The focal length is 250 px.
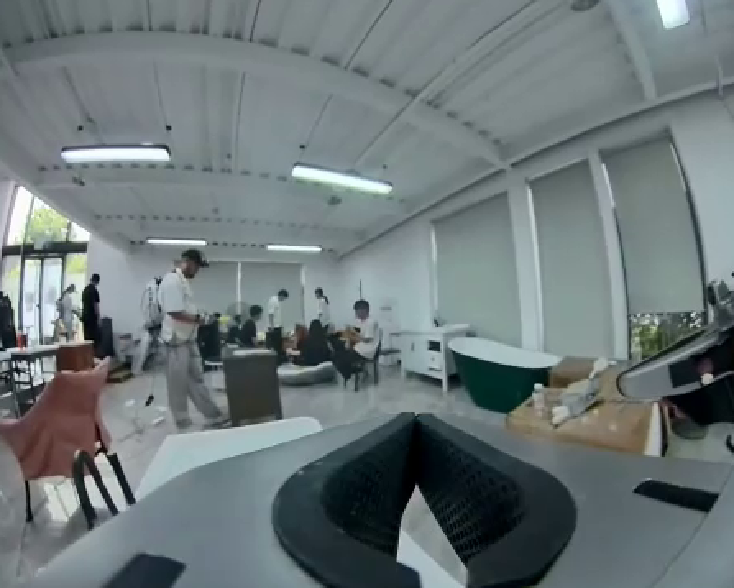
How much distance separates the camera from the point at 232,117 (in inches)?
76.93

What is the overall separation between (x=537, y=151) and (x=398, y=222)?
2630mm

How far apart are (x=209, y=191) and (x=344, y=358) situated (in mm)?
3156

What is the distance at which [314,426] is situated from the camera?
117.7 centimetres

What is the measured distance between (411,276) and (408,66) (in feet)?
10.522

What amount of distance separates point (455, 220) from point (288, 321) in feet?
12.878

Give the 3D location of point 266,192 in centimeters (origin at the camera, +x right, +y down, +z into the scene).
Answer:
(-135.9, -133.1, 314.2)

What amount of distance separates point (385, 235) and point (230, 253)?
3.307 m

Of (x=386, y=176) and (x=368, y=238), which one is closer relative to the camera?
(x=386, y=176)

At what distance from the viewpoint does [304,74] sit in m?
1.403

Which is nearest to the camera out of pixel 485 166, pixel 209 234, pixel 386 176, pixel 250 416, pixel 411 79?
pixel 411 79

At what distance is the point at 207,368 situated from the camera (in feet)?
15.123

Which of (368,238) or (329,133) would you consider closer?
(329,133)

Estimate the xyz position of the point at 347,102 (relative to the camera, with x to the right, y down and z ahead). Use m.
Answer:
(-0.227, -1.693, 1.903)

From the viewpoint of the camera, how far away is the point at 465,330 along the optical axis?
3220mm

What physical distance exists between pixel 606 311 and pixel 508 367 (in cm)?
120.1

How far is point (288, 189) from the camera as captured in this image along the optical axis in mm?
3243

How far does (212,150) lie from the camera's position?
94.21 inches

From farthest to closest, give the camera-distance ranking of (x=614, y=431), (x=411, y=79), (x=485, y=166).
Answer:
(x=485, y=166) > (x=411, y=79) > (x=614, y=431)

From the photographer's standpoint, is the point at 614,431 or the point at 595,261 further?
the point at 595,261

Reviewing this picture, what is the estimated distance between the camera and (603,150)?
1588 millimetres

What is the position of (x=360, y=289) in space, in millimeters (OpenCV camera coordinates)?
(-150, -92, 5572)

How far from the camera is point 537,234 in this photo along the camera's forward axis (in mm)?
2411
